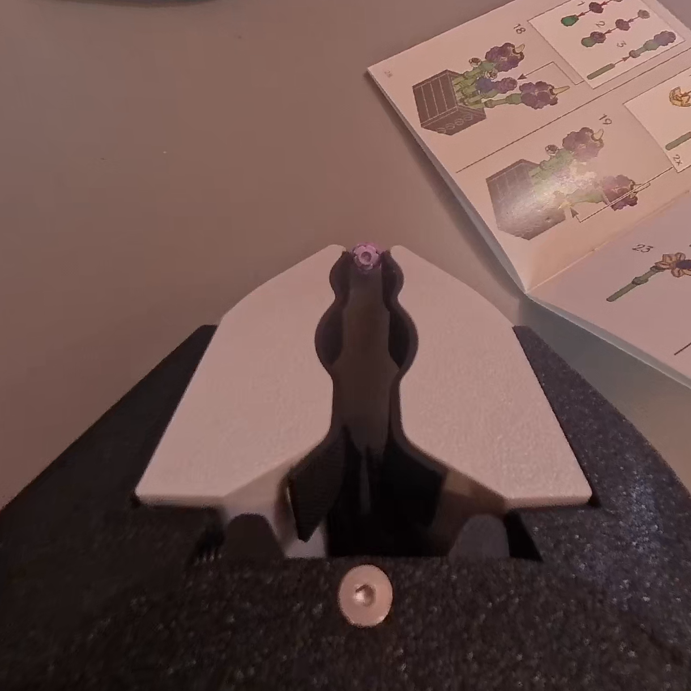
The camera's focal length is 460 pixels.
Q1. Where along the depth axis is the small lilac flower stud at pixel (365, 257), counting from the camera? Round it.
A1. 15 cm.

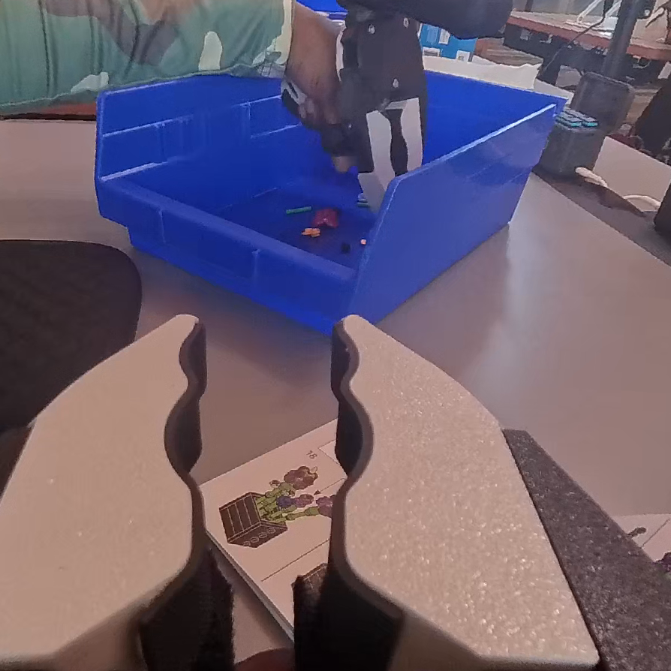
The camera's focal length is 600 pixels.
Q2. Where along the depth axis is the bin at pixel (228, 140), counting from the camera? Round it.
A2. 47 cm.

